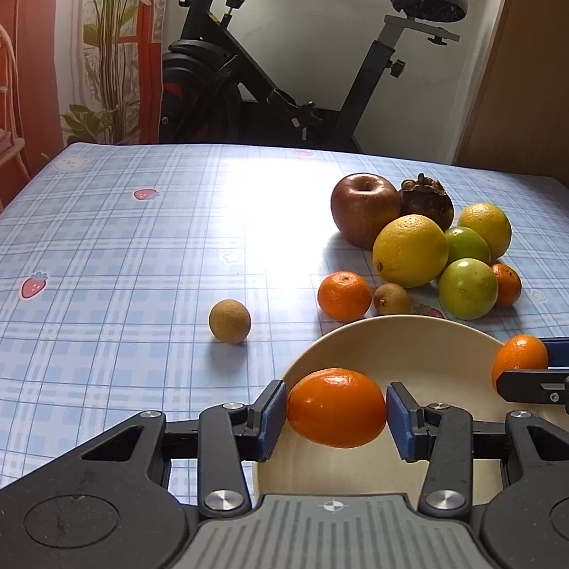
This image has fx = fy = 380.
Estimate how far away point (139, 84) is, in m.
0.821
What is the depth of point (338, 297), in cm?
25.0
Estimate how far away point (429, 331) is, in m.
0.240
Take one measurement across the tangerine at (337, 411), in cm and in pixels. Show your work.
Real size ≈ 3.2 cm
Endpoints: (337, 367), (337, 448)
Size in pixels = 448 − 367 = 81 px
